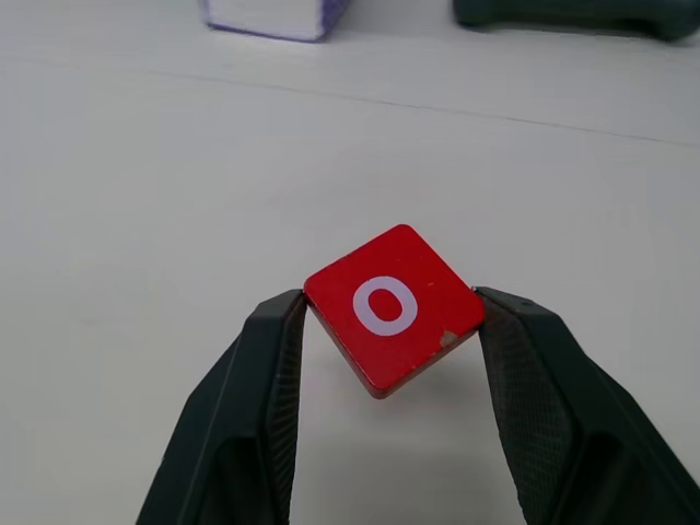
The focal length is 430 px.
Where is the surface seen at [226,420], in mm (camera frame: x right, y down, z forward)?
(-17, 23, 61)

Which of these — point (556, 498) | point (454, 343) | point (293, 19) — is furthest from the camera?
point (293, 19)

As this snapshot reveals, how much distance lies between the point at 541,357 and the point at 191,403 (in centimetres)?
5.5

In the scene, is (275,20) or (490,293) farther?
(275,20)

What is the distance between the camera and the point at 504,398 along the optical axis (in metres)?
0.083

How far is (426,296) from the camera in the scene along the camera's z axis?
0.326 ft

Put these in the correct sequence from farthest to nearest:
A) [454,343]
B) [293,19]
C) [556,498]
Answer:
[293,19], [454,343], [556,498]

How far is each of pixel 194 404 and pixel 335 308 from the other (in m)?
0.041

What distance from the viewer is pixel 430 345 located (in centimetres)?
9.4

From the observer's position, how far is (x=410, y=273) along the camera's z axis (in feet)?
0.337

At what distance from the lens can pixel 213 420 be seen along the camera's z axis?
0.062 meters

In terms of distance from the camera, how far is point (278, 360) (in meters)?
0.070

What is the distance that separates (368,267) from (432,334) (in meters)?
0.022

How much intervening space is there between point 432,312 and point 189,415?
5.6cm

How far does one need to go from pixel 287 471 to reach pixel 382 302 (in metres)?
0.042

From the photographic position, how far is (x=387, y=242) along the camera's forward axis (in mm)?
108

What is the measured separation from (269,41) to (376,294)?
0.910 ft

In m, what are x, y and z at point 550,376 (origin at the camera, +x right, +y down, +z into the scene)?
(0.031, 0.017, 0.065)

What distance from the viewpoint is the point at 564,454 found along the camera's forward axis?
0.061m

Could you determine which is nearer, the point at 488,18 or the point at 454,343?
the point at 454,343

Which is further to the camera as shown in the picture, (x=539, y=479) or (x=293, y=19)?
(x=293, y=19)

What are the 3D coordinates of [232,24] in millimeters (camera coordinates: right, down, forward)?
(-82, -172, 310)

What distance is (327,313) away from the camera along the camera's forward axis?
0.321 ft
